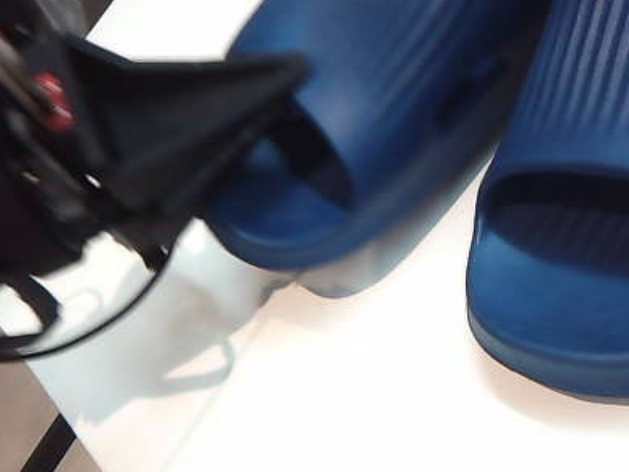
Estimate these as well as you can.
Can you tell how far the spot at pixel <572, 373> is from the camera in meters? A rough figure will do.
0.20 metres
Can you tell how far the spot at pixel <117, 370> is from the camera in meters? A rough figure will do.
0.39 metres
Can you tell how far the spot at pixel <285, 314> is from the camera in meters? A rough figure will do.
0.33 metres
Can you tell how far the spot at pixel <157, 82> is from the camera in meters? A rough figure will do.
0.25 metres
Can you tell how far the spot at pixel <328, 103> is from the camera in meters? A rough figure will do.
0.26 metres
